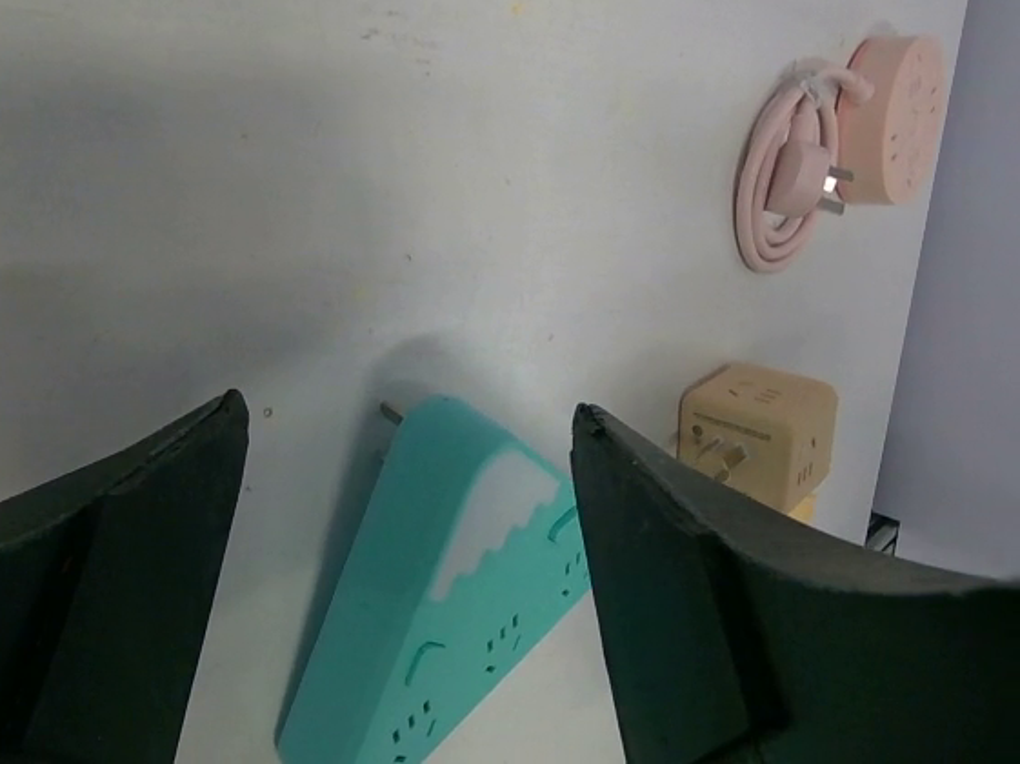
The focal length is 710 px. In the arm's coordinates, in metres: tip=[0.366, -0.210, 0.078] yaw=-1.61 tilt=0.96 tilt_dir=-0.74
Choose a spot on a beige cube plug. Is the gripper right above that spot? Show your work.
Beige cube plug: at (755, 422)
Spot straight below the gripper: (256, 360)
Error right in the image: about 0.233 m
Error up in the image: about -0.059 m
Image right, in the arm's axes = (cos(yaw), sin(yaw)) = (cos(-1.61), sin(-1.61)) = (-0.039, -0.999)
Image up, in the arm's axes = (-sin(yaw), cos(yaw)) = (0.999, -0.039)
Move = error right * image right + error up * image up = 0.233 * (-0.039, -0.999) + (-0.059) * (0.999, -0.039) = (-0.068, -0.230) m
Target = tip + move = (0.366, -0.210) + (-0.068, -0.230) = (0.298, -0.440) m
Length of the move = sqrt((-0.068)^2 + (-0.230)^2) = 0.240 m
Lined up (within 0.02 m)? 0.240 >= 0.02, so no
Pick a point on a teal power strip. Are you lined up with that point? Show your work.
Teal power strip: at (464, 568)
Spot straight below the gripper: (256, 360)
Error right in the image: about 0.041 m
Error up in the image: about -0.060 m
Image right, in the arm's axes = (cos(yaw), sin(yaw)) = (cos(-1.61), sin(-1.61)) = (-0.039, -0.999)
Image up, in the arm's axes = (-sin(yaw), cos(yaw)) = (0.999, -0.039)
Move = error right * image right + error up * image up = 0.041 * (-0.039, -0.999) + (-0.060) * (0.999, -0.039) = (-0.062, -0.039) m
Target = tip + move = (0.366, -0.210) + (-0.062, -0.039) = (0.304, -0.249) m
Length of the move = sqrt((-0.062)^2 + (-0.039)^2) = 0.073 m
Lined up (within 0.02 m)? 0.073 >= 0.02, so no
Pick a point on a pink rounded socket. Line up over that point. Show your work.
Pink rounded socket: at (888, 135)
Spot straight below the gripper: (256, 360)
Error right in the image: about 0.379 m
Error up in the image: about 0.080 m
Image right, in the arm's axes = (cos(yaw), sin(yaw)) = (cos(-1.61), sin(-1.61)) = (-0.039, -0.999)
Image up, in the arm's axes = (-sin(yaw), cos(yaw)) = (0.999, -0.039)
Move = error right * image right + error up * image up = 0.379 * (-0.039, -0.999) + 0.080 * (0.999, -0.039) = (0.065, -0.382) m
Target = tip + move = (0.366, -0.210) + (0.065, -0.382) = (0.431, -0.592) m
Length of the move = sqrt(0.065^2 + (-0.382)^2) = 0.387 m
Lined up before moving (within 0.02 m)? 0.387 >= 0.02, so no
